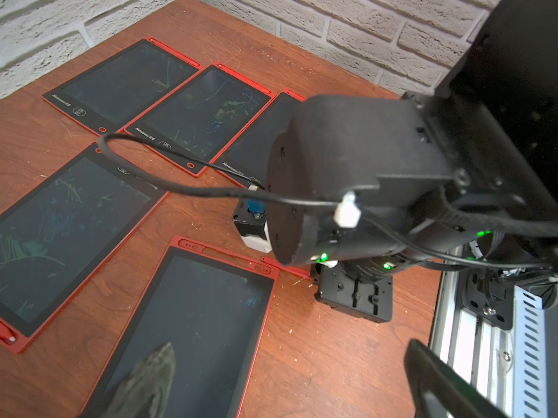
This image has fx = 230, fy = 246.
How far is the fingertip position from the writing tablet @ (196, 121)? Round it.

15 inches

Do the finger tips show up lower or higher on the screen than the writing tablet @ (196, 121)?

lower

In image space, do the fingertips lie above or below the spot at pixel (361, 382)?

above

